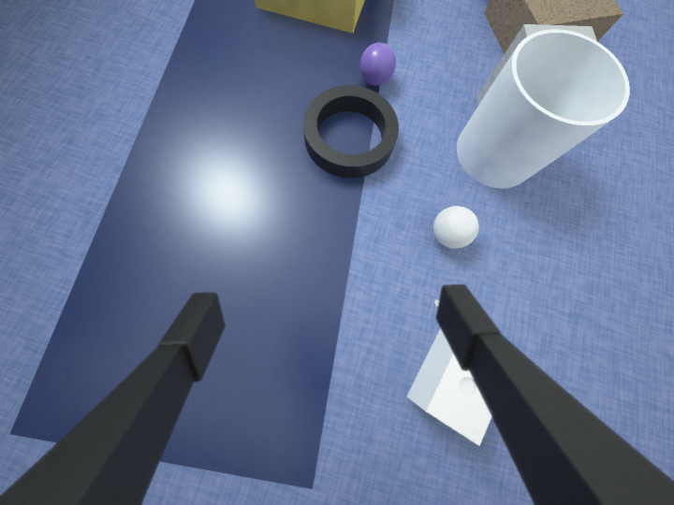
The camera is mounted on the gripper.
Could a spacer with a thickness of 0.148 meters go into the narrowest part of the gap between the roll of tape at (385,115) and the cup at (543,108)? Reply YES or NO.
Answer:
NO
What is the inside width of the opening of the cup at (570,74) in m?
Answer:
0.092
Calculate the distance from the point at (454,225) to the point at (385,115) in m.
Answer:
0.148
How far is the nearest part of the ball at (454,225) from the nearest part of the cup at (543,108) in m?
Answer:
0.056
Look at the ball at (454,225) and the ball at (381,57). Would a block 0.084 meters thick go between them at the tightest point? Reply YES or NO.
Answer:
YES
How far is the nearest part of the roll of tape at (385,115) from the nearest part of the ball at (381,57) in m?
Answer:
0.019
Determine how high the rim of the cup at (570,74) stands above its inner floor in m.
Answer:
0.107
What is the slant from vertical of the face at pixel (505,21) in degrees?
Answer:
0
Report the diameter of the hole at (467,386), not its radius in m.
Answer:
0.014
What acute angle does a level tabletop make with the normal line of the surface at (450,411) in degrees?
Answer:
90
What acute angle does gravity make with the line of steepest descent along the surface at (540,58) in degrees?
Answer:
1
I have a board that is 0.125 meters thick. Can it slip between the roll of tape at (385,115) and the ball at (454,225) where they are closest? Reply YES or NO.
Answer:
NO
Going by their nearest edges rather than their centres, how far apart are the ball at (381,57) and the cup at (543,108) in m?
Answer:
0.105
